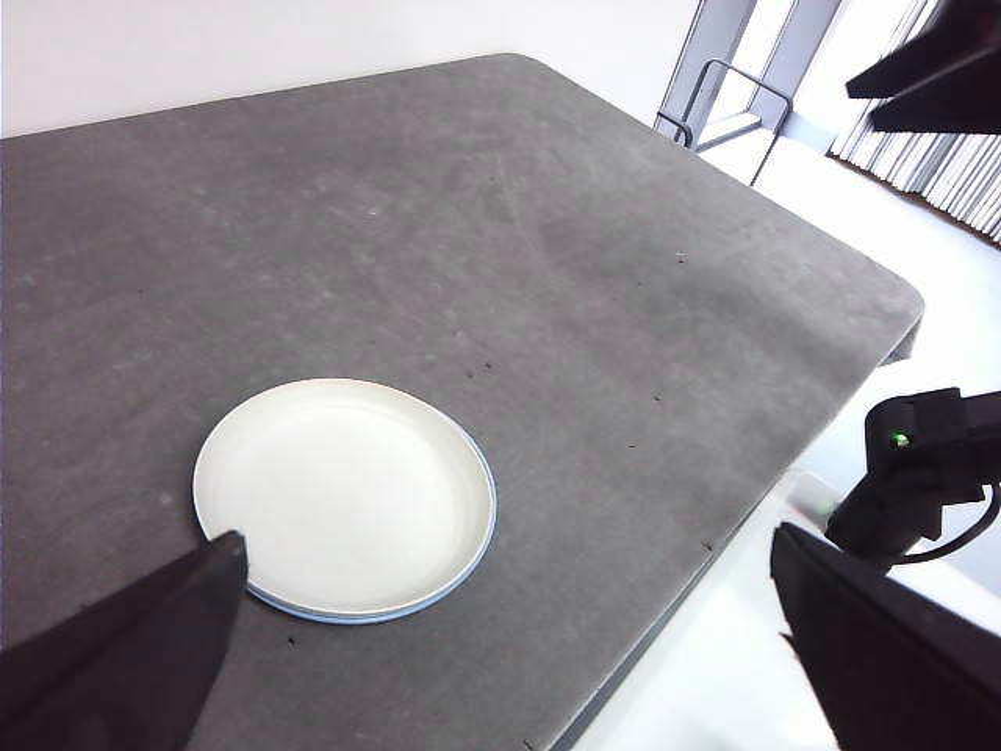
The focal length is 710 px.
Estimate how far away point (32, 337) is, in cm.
56.0
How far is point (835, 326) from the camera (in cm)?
85.5
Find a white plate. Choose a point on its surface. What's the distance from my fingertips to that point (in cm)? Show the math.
Where the fingertips would meet: pixel (518, 547), depth ≈ 12.3 cm
White plate: pixel (360, 496), depth ≈ 52.5 cm
Ahead = object depth − fingertip depth = 52.5 − 12.3 = 40.2 cm
Right of the fingertips ≈ -11.3 cm
Down from the fingertips ≈ 5.9 cm
Distance = √(ahead² + right² + down²) = √(40.2² + (-11.3)² + 5.9²) = 42.2 cm
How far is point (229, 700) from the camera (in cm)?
41.0
